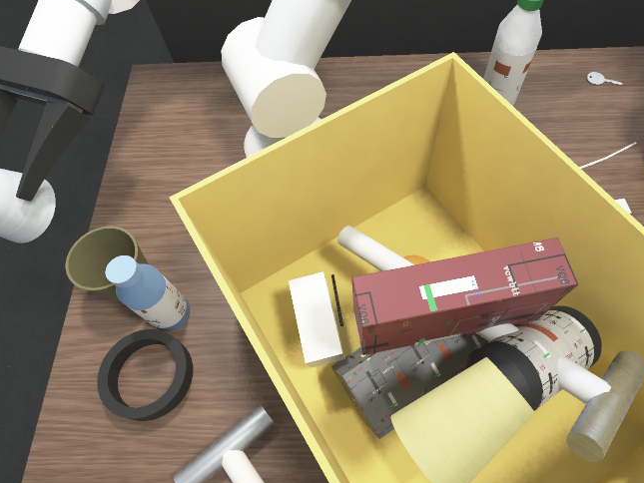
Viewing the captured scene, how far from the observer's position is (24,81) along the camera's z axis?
1.656ft

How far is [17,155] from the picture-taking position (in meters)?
1.580

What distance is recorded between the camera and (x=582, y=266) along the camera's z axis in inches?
16.90

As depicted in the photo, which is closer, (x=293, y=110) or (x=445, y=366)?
(x=445, y=366)

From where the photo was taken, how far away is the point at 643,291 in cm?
37.5

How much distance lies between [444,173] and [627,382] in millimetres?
306

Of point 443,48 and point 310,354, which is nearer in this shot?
point 310,354

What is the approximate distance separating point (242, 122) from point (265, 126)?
192 millimetres

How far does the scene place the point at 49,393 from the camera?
0.553m

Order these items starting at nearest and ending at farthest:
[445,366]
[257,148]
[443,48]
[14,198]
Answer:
[445,366] < [14,198] < [257,148] < [443,48]

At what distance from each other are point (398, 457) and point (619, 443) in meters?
0.234

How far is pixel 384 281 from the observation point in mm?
354

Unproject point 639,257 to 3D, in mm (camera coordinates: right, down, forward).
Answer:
(256, 13, 361)

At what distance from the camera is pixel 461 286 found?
347 millimetres

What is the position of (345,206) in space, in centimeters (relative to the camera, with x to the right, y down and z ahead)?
(2.9, -4.2, 56.1)

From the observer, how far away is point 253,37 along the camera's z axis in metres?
0.528

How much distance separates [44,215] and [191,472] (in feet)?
1.067
